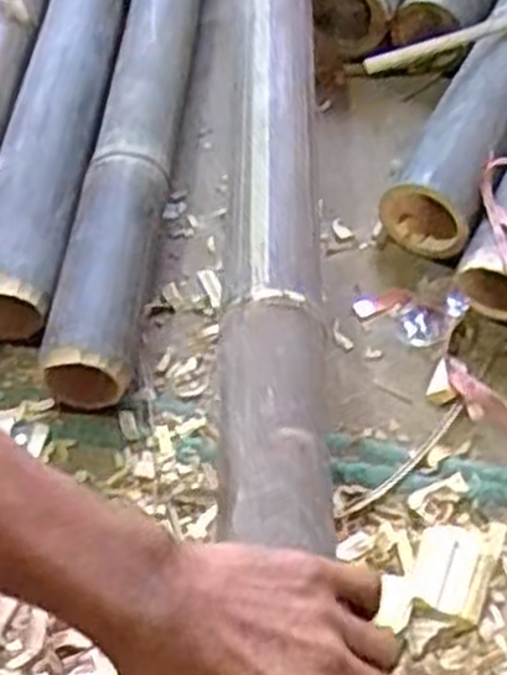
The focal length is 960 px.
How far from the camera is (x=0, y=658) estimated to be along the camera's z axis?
0.555m

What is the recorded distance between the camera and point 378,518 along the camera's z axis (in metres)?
0.614

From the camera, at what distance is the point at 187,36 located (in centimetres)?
83.1

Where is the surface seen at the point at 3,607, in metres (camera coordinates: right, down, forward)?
(-0.144, 0.156, 0.567)

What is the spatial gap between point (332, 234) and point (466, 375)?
15.7cm

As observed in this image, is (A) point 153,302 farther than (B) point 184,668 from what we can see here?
Yes

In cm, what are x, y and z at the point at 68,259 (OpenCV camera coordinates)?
(-12.6, -5.3, 65.8)

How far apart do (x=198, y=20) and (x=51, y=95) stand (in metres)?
0.191

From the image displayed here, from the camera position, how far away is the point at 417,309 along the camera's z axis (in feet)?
2.326

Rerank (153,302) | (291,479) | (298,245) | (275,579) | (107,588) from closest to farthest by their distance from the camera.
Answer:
(107,588) < (275,579) < (291,479) < (298,245) < (153,302)

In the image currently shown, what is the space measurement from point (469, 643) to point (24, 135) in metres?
0.472

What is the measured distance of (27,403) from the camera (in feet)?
2.112

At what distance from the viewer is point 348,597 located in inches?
18.44

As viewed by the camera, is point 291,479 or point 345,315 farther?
point 345,315

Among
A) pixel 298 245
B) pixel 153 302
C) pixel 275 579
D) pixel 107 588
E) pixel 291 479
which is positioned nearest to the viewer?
pixel 107 588

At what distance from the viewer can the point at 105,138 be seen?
0.716 metres

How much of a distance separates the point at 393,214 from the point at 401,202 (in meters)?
0.013

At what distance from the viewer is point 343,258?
737mm

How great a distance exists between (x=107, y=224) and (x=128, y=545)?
31.5 centimetres

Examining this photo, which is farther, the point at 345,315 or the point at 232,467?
the point at 345,315

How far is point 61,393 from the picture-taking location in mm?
646

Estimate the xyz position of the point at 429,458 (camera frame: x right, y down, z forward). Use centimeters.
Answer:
(11.7, 8.0, 64.0)

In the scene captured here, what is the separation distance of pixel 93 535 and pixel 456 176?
0.420 metres
